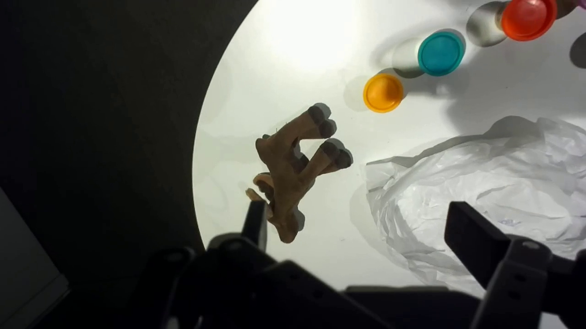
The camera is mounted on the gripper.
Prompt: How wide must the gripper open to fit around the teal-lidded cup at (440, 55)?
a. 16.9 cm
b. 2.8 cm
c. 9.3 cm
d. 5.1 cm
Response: d

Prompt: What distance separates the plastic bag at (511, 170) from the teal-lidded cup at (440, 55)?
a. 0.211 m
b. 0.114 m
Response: a

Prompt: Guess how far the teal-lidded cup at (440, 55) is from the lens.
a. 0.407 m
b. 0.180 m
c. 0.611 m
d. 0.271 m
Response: a

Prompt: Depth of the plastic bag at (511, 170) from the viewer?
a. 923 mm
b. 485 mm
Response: b

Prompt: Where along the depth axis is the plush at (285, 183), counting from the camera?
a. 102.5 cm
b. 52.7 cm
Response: b

